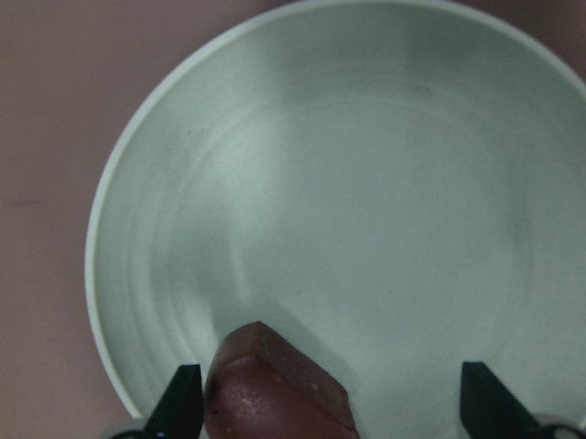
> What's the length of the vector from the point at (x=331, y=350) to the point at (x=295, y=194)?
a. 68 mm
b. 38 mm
a
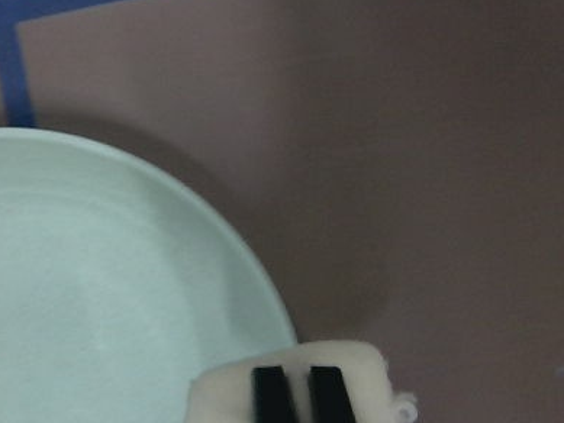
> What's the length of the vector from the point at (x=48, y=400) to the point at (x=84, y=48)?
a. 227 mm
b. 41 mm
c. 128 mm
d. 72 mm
c
